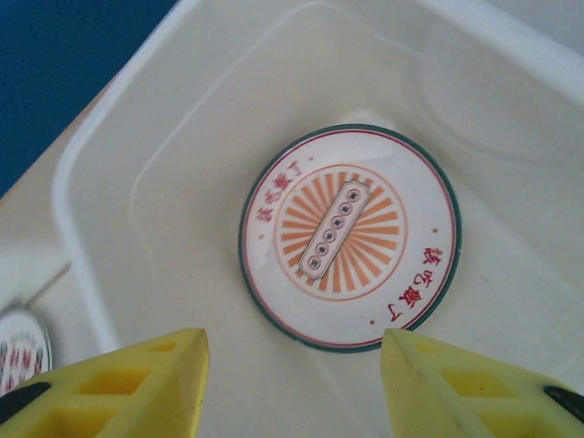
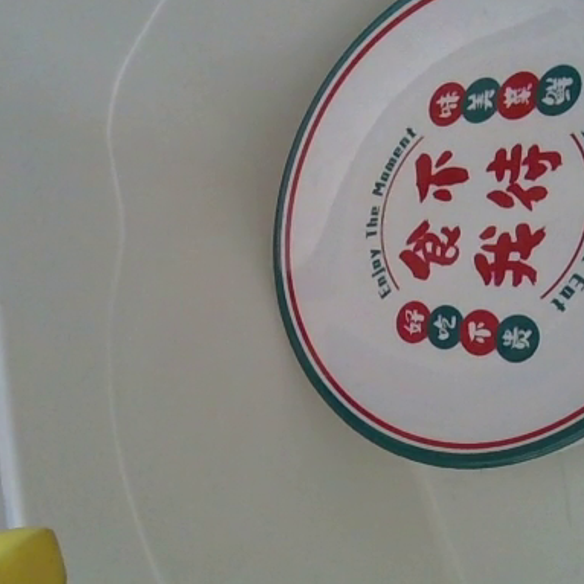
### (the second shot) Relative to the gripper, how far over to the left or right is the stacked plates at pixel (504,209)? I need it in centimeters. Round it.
right 5

